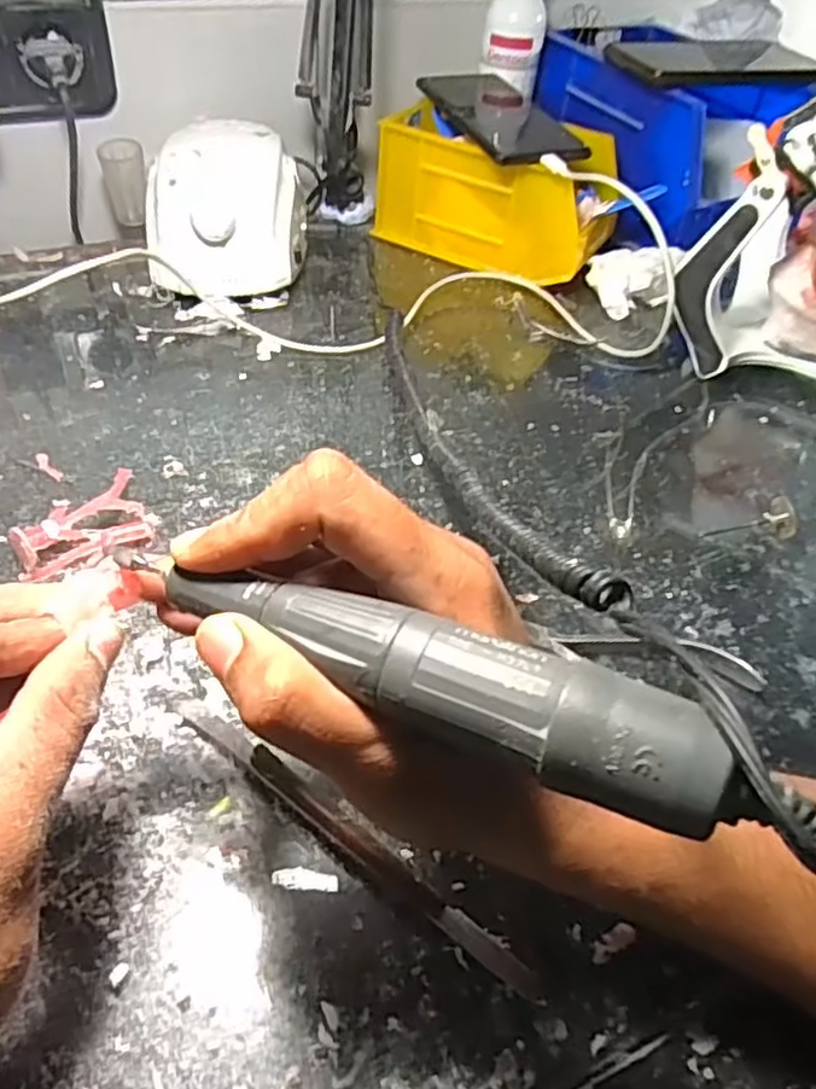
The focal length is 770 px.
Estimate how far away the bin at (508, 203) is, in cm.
59.3
